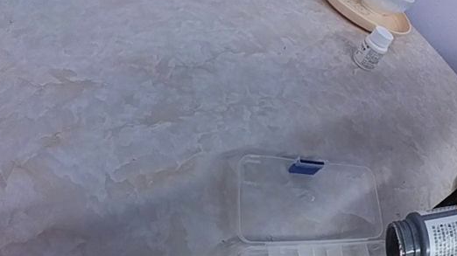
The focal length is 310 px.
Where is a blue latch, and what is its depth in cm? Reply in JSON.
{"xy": [307, 168], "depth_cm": 25.9}
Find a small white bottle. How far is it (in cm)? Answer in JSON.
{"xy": [373, 49], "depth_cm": 37.7}
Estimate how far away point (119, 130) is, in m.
0.234
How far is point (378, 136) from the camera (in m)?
0.332
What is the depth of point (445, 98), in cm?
45.5
